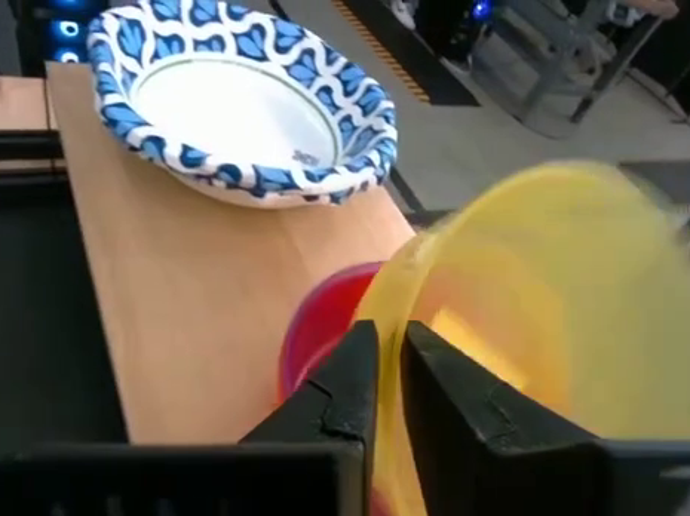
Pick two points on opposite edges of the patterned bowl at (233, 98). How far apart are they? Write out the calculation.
Real size ≈ 16.2 cm
Edges: (91, 62), (396, 151)
Size in pixels = √((396 − 91)² + (151 − 62)²) = 318 px
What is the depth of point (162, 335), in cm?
21.2
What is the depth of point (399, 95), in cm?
250.5
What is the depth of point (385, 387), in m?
0.099
